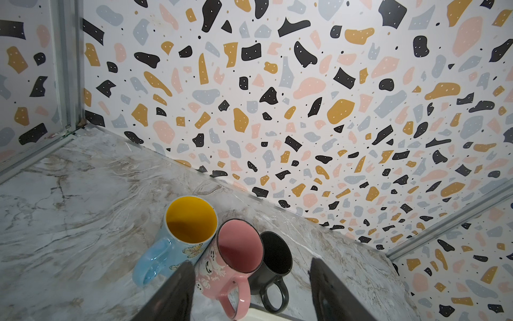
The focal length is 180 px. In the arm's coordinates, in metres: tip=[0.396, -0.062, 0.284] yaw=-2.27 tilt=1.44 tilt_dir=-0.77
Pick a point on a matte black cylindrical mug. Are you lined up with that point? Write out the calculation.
Matte black cylindrical mug: at (278, 251)
Going straight down, the gripper lands: below the image
Error right in the image ≈ 0.173 m
Error up in the image ≈ 0.167 m
Image right, in the arm's axes = (cos(yaw), sin(yaw)) = (cos(-2.27), sin(-2.27)) = (-0.644, -0.765)
Image up, in the arm's axes = (-sin(yaw), cos(yaw)) = (0.765, -0.644)
Move = error right * image right + error up * image up = 0.173 * (-0.644, -0.765) + 0.167 * (0.765, -0.644) = (0.016, -0.240) m
Goal = tip + move = (0.396, -0.062) + (0.016, -0.240) = (0.412, -0.302) m
Distance to move = sqrt(0.016^2 + (-0.240)^2) = 0.241 m
Lined up (within 0.02 m)? 0.241 >= 0.02, so no
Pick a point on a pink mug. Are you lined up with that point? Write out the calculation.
Pink mug: at (232, 258)
Going straight down, the gripper lands: below the image
Error right in the image ≈ 0.087 m
Error up in the image ≈ 0.153 m
Image right, in the arm's axes = (cos(yaw), sin(yaw)) = (cos(-2.27), sin(-2.27)) = (-0.644, -0.765)
Image up, in the arm's axes = (-sin(yaw), cos(yaw)) = (0.765, -0.644)
Move = error right * image right + error up * image up = 0.087 * (-0.644, -0.765) + 0.153 * (0.765, -0.644) = (0.061, -0.165) m
Goal = tip + move = (0.396, -0.062) + (0.061, -0.165) = (0.457, -0.227) m
Distance to move = sqrt(0.061^2 + (-0.165)^2) = 0.176 m
Lined up (within 0.02 m)? 0.176 >= 0.02, so no
